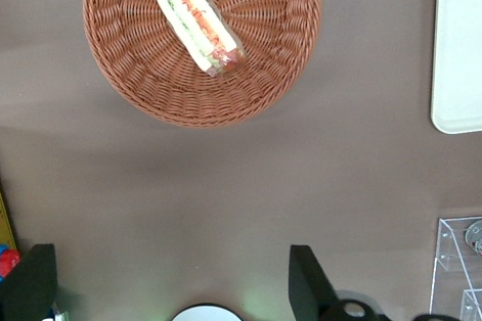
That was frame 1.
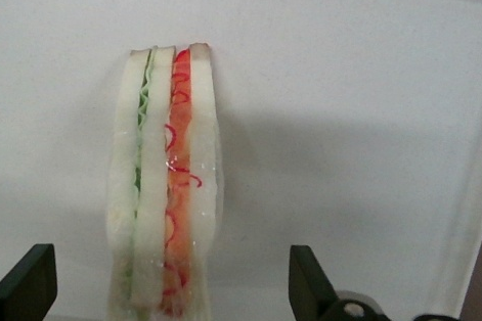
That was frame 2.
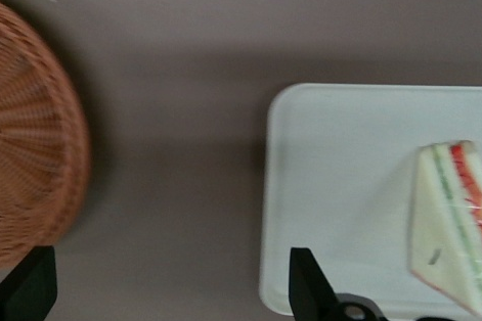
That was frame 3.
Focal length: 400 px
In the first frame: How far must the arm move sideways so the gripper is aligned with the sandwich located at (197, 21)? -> Should be 0.2 inches to the right.
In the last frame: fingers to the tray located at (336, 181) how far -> roughly 10.9 inches
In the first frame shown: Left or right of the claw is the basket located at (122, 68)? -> Looks like left.
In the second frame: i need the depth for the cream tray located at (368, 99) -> It's roughly 9.4 inches from the lens.
